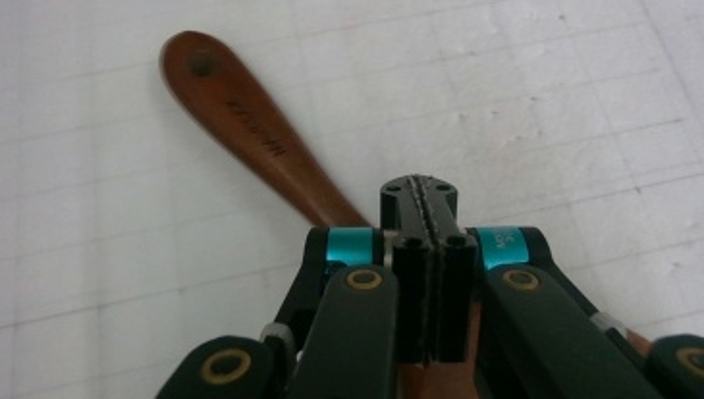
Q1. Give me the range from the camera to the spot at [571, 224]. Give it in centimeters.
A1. It's roughly 12.2 centimeters from the lens.

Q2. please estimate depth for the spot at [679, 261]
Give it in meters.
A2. Its depth is about 0.117 meters.

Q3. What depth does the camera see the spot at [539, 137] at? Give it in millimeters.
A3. I'd estimate 129 millimeters.

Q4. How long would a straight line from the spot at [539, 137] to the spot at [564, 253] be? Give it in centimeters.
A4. The distance is about 3.6 centimeters.

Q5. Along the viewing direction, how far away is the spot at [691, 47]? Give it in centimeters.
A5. It's roughly 13.5 centimeters from the lens.

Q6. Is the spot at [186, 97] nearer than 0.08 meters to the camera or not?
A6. No.

